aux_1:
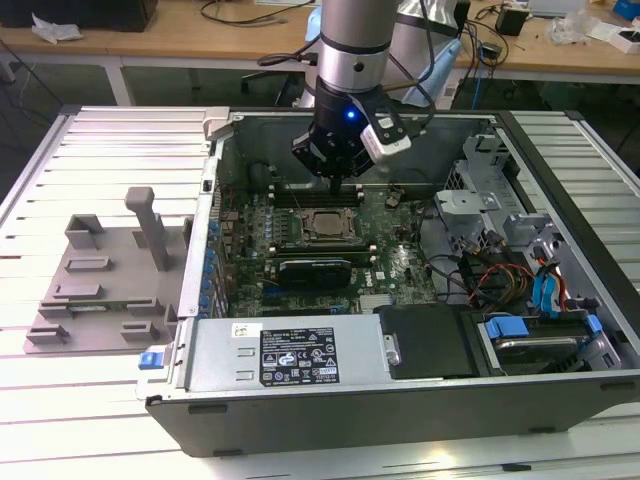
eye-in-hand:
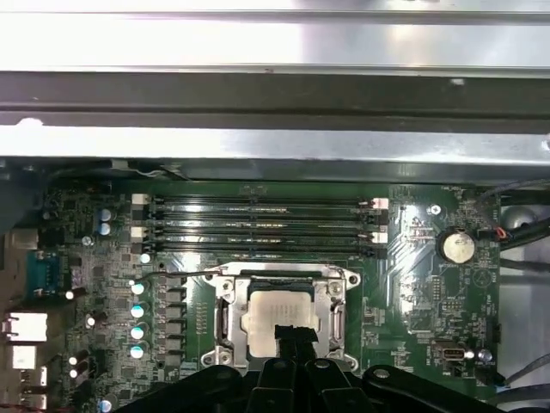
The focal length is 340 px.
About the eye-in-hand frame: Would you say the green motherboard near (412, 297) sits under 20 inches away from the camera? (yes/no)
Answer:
yes
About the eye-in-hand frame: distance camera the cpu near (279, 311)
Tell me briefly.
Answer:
Somewhere near 8.6 inches.
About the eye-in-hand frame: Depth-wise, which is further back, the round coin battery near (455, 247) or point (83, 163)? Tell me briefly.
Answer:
The round coin battery near (455, 247) is more distant.
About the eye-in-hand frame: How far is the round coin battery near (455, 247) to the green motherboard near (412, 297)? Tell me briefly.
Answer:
About 1.7 inches, straight-line.
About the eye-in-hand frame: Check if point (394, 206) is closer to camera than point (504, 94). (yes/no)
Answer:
no
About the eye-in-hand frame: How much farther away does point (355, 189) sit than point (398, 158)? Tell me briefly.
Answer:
It's 5.8 inches deeper.
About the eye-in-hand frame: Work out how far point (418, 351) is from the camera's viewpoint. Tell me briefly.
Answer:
8.8 inches.
